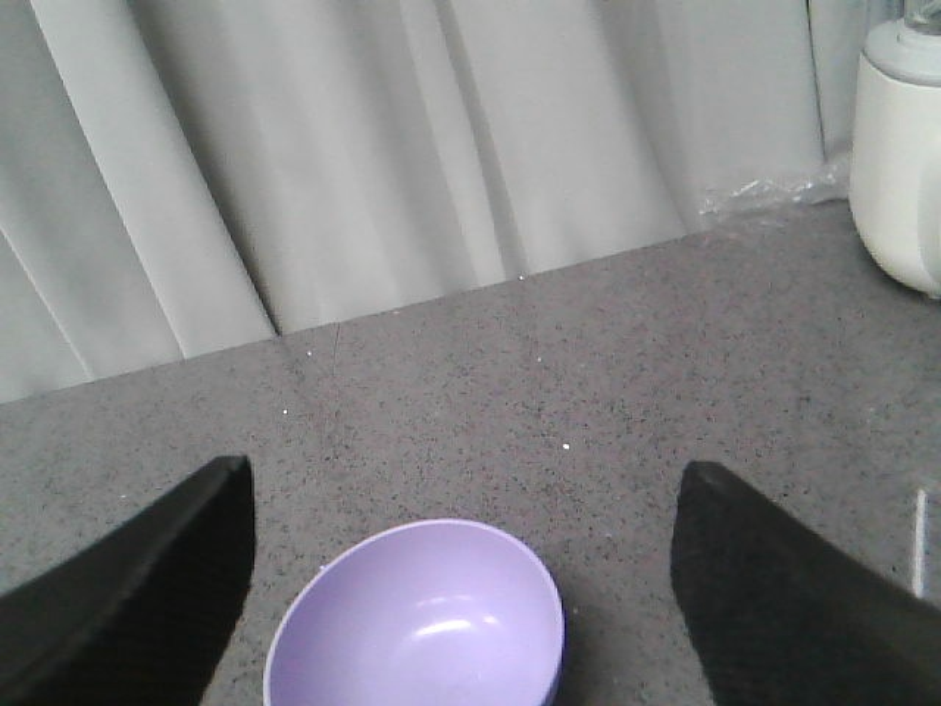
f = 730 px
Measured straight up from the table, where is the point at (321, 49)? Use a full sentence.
The point at (321, 49) is 24.5 centimeters above the table.
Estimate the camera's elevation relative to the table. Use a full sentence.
The camera is 32.5 centimeters above the table.
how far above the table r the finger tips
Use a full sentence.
The fingertips are 24.0 centimeters off the table.
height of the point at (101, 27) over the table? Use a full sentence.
Measured up from the table, the point at (101, 27) is at 30.3 centimeters.
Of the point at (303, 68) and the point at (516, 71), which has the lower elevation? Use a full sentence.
The one that's lower is the point at (516, 71).
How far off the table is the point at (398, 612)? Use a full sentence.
Measured up from the table, the point at (398, 612) is at 2.7 centimeters.
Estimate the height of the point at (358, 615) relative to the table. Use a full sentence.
The point at (358, 615) is 3.5 centimeters above the table.
